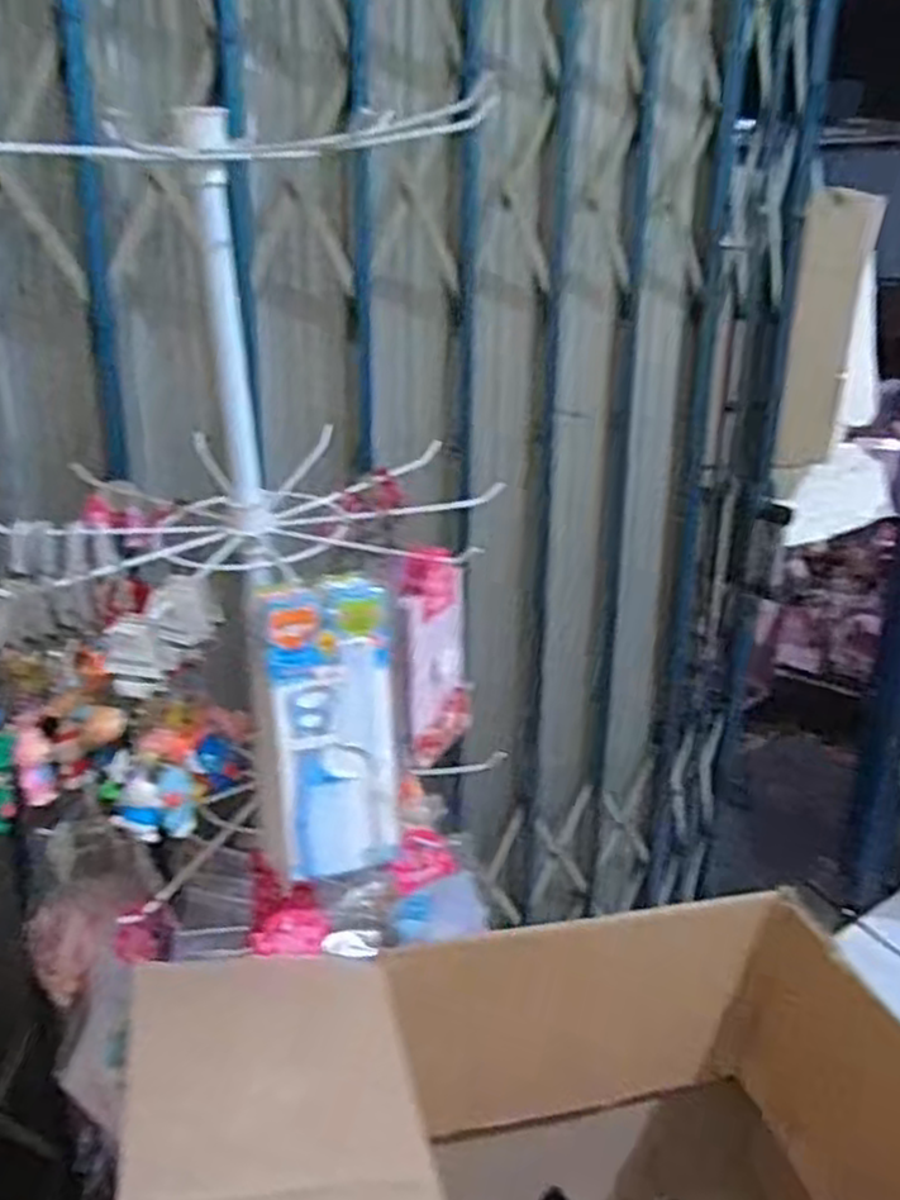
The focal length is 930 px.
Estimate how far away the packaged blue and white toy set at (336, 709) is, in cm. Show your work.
Endpoints: (321, 577), (338, 877)
True size ~ 19.6 cm
Size in the image = sqrt((338 - 321)**2 + (877 - 577)**2) = 300 px
Distance from the camera = focal length * true size / size in the image = 930 * 19.6 / 300 = 60.8 cm
